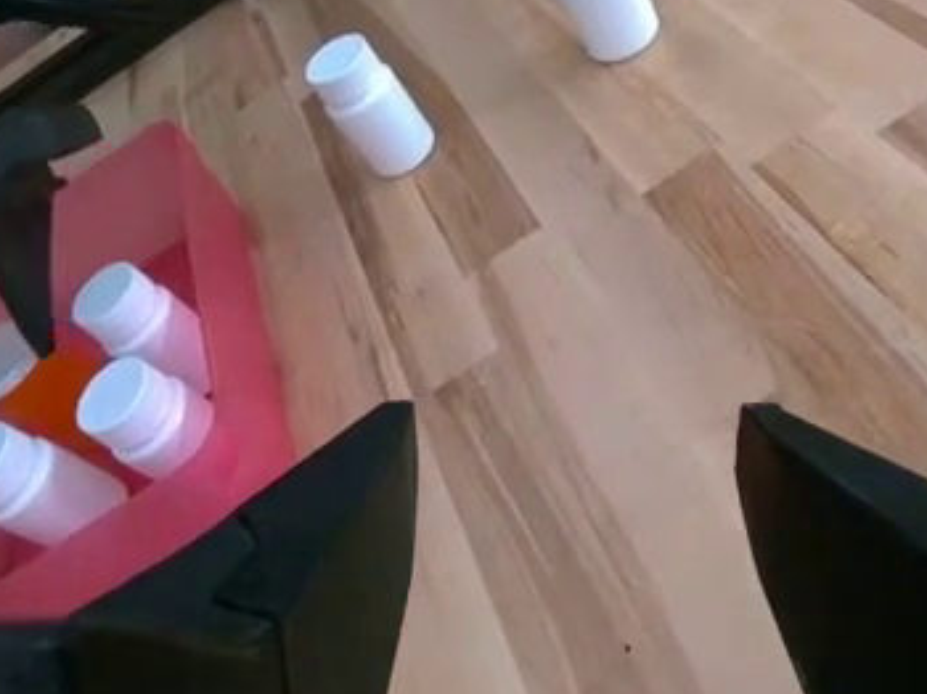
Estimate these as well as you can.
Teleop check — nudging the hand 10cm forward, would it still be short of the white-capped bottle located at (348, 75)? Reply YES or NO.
YES
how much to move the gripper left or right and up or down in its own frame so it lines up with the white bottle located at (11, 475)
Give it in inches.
left by 8.6, down by 5.7
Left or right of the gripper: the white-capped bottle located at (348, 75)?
left
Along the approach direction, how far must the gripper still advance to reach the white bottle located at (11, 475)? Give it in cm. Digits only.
21.3
